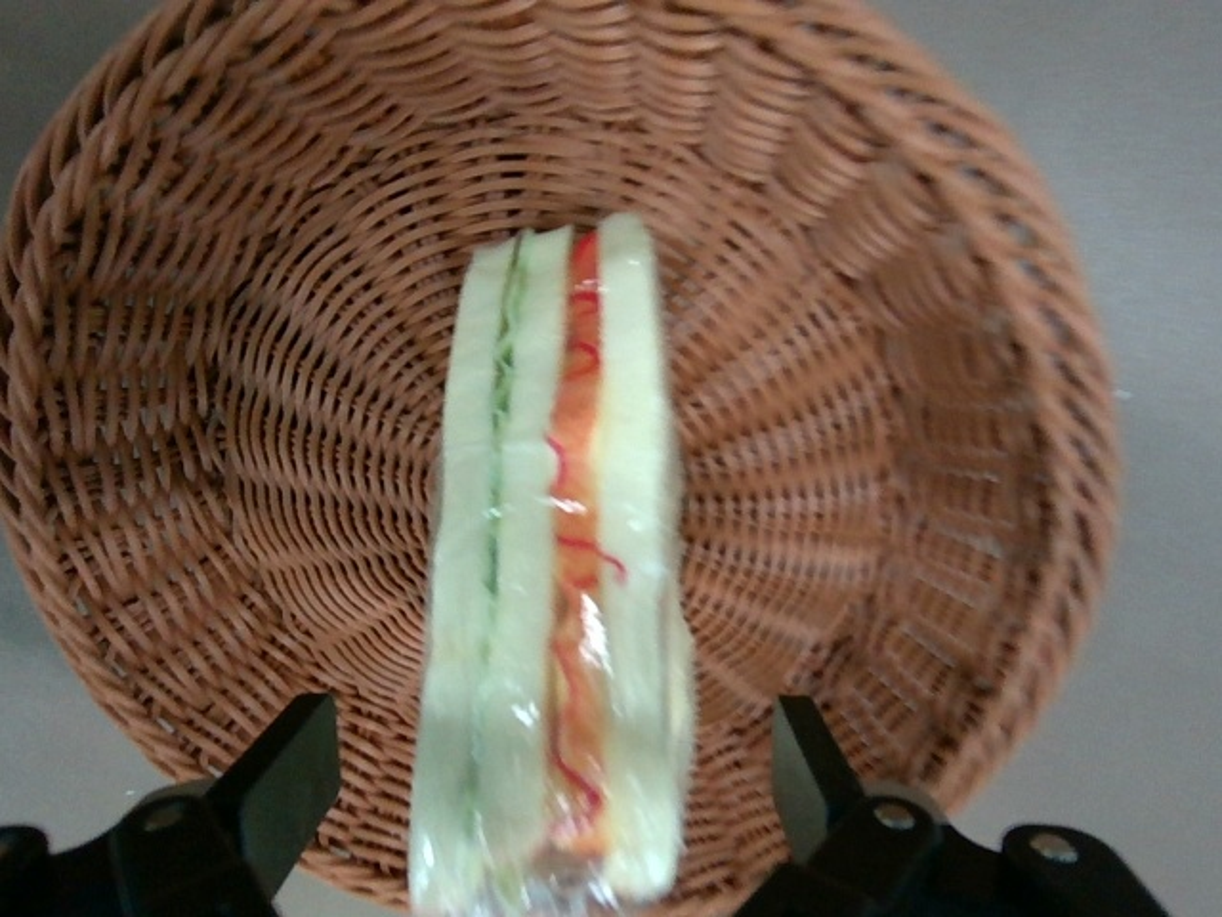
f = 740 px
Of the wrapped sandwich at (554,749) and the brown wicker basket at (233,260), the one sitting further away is the brown wicker basket.
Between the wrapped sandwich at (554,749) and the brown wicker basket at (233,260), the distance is 166 mm.
